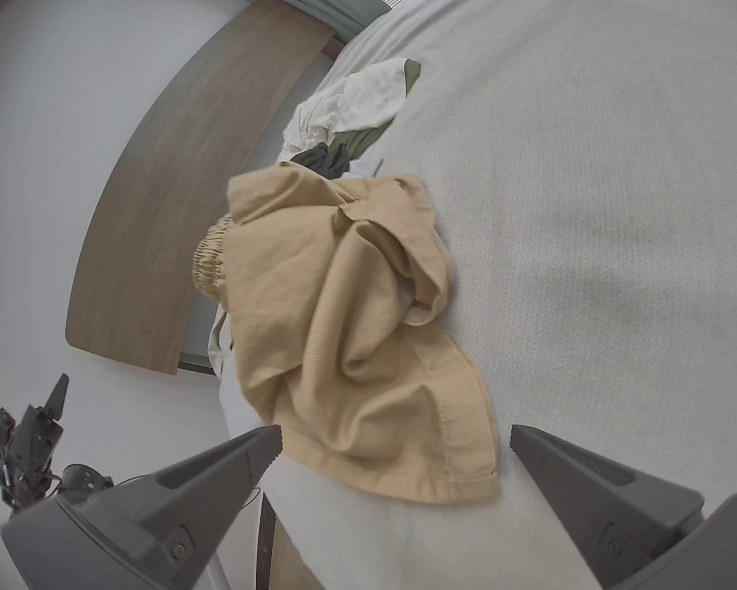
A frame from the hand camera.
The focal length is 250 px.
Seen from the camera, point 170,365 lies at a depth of 64.4 centimetres.
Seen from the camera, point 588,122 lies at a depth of 9.3 centimetres.
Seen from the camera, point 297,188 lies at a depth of 14.7 centimetres.
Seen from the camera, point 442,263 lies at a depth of 12.9 centimetres.
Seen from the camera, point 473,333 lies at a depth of 12.2 centimetres.
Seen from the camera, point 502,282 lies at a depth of 11.7 centimetres.
